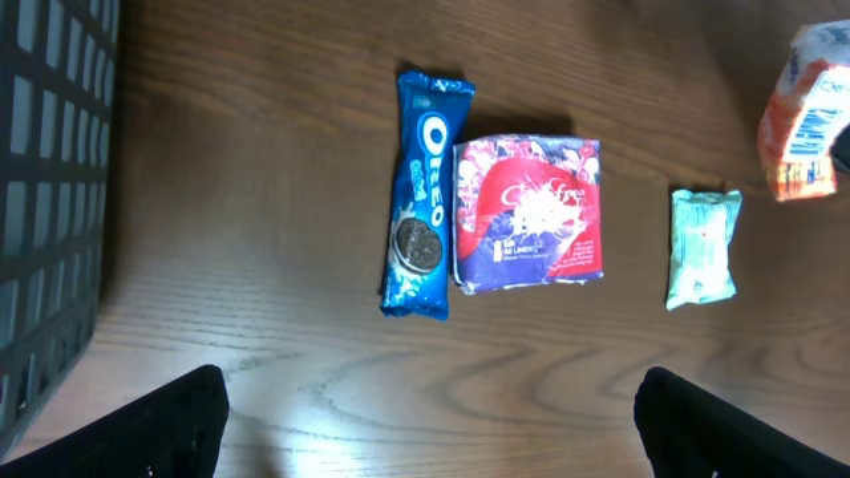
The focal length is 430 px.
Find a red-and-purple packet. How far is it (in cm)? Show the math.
Location: (526, 177)
Opposite edges: (526, 135), (528, 284)
Apparent size = √((528 − 526)² + (284 − 135)²) = 149 px
Physical size ≈ 11.9 cm
Depth = focal length × physical size / apparent size = 430 × 11.9 / 149 = 34.3 cm
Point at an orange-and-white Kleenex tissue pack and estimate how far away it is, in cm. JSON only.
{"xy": [806, 114], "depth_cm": 19.9}
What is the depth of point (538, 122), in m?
0.40
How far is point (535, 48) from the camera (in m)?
0.39
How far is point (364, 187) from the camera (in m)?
0.35
